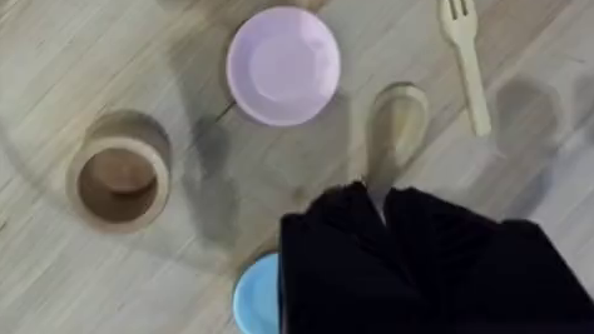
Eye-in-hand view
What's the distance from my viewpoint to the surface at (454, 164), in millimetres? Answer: 375
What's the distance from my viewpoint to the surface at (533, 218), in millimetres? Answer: 406
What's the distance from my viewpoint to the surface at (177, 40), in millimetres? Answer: 301
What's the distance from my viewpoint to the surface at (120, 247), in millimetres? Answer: 322
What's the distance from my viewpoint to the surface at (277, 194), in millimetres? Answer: 343
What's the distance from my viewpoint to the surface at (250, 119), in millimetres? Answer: 325
